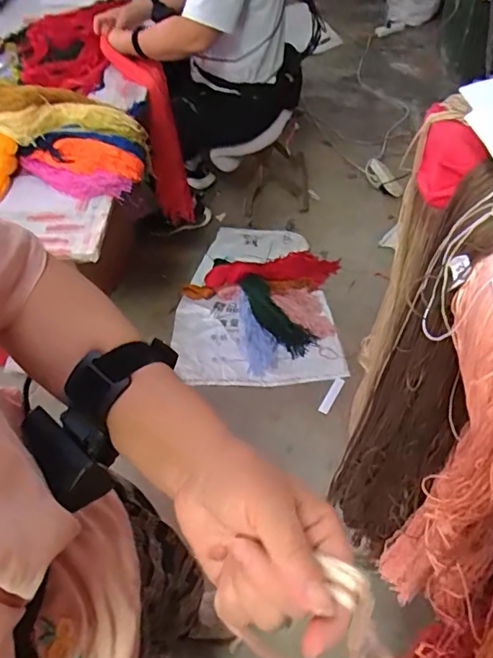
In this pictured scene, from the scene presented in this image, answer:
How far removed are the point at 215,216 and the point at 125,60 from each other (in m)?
0.69

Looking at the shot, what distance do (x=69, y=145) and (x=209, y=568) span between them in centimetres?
101.5

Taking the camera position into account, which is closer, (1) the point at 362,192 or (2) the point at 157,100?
(2) the point at 157,100

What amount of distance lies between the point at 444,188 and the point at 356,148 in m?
2.11

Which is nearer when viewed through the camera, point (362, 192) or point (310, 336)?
point (310, 336)

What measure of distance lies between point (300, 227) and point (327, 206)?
18.2 cm

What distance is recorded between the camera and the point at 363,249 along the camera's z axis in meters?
1.80

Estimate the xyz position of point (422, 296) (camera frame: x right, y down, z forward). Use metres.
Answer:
(0.133, -0.025, 0.389)

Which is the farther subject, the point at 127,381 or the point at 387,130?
the point at 387,130

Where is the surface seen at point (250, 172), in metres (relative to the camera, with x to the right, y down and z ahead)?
(0.015, -0.586, 1.933)

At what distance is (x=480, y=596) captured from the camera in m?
0.36

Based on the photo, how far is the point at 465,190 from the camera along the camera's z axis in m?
0.35

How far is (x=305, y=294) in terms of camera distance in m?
1.66

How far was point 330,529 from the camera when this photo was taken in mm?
243

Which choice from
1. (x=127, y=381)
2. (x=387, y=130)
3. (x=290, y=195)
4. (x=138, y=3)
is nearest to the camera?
(x=127, y=381)

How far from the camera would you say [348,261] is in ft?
5.83

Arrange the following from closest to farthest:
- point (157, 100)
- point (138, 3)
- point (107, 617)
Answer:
point (107, 617) → point (157, 100) → point (138, 3)

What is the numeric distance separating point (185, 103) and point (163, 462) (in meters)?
1.42

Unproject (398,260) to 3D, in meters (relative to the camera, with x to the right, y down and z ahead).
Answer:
(0.149, -0.067, 0.504)

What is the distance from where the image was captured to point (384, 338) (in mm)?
610

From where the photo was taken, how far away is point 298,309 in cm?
160.3

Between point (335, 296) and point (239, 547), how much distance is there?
58.75 inches

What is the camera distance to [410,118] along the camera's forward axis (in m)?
2.40
